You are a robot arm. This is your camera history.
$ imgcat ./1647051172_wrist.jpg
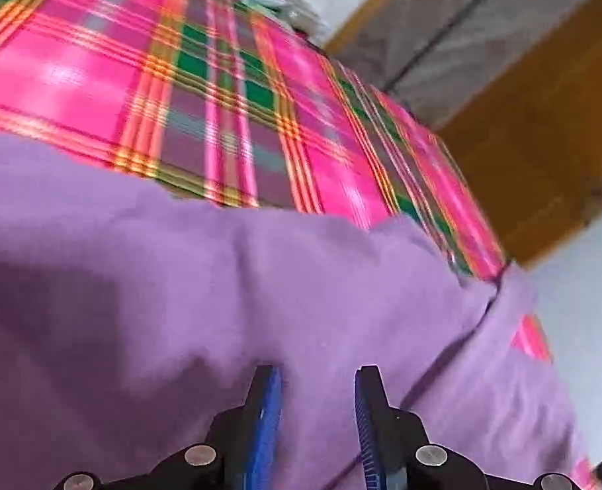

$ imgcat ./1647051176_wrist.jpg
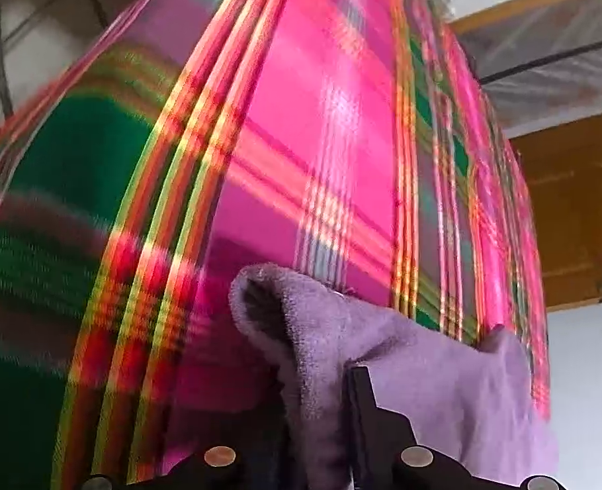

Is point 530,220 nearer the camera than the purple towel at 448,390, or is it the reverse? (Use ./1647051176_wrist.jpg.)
the purple towel at 448,390

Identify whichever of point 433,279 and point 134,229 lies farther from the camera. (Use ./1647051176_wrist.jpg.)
point 433,279

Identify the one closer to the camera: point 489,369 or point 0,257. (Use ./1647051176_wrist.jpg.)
point 0,257

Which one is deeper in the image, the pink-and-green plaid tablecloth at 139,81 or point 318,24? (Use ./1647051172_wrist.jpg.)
point 318,24

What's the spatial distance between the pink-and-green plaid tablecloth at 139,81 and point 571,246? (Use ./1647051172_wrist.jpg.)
1575 mm

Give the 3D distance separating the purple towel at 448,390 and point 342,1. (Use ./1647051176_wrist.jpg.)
261 mm

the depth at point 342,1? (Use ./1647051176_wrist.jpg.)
247 mm

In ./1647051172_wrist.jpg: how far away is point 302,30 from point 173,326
1272 mm

